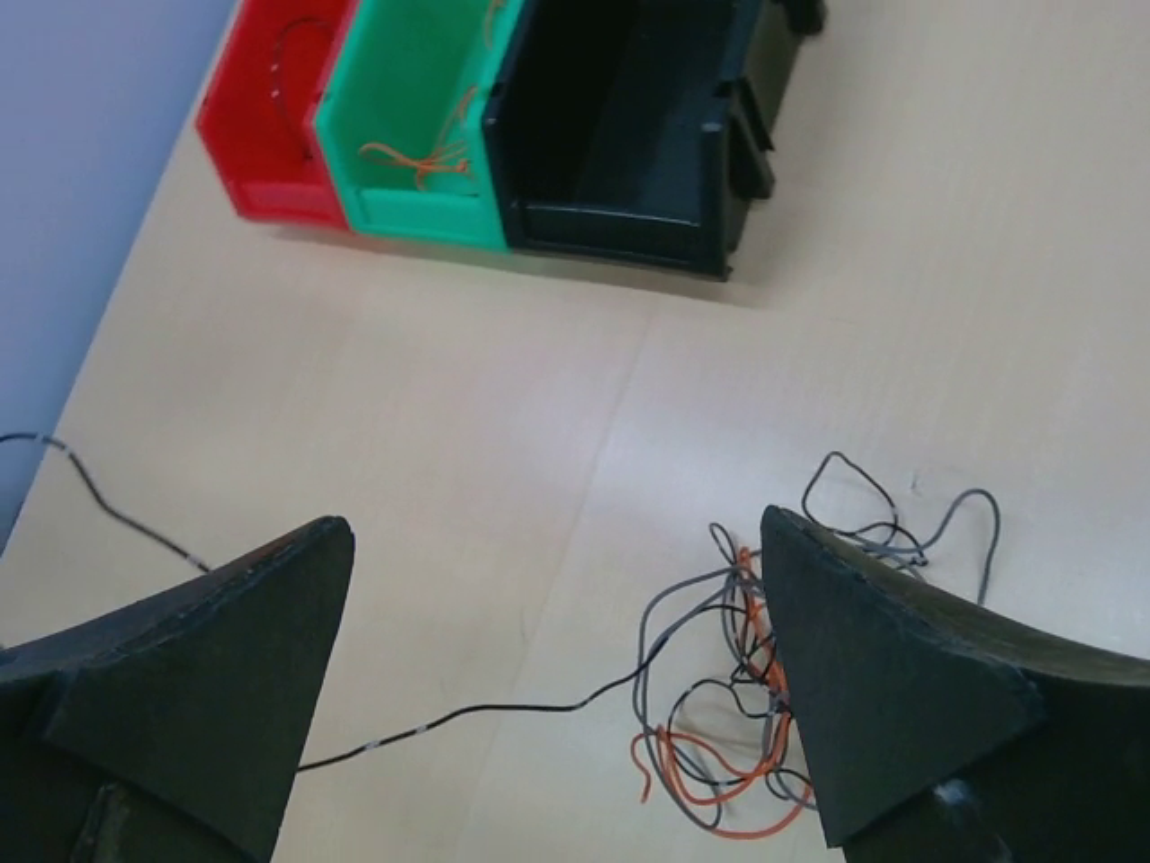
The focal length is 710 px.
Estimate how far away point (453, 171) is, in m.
0.428
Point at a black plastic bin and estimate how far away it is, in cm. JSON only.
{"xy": [633, 108], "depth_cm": 38.2}
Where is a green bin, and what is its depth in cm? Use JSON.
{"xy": [417, 67], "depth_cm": 42.9}
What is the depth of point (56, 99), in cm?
58.0
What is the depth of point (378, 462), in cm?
41.1
